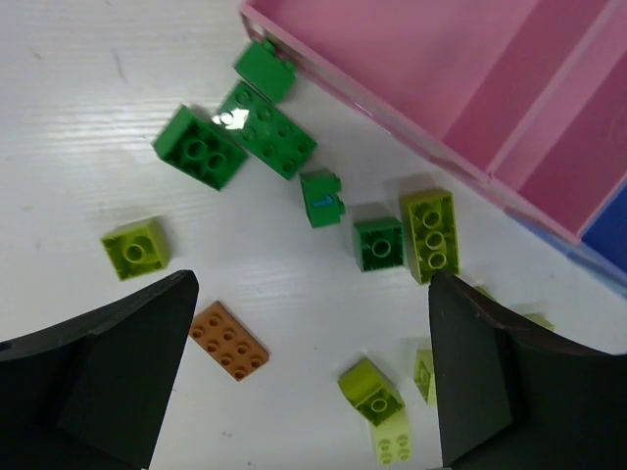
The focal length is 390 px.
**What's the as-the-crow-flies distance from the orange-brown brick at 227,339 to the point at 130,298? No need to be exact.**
18 cm

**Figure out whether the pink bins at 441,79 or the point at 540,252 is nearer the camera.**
the pink bins at 441,79

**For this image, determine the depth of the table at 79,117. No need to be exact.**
24 cm

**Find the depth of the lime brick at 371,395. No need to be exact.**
31 cm

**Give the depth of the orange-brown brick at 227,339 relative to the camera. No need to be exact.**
29 cm

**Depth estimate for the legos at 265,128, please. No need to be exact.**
24 cm

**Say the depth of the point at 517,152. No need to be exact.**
27 cm

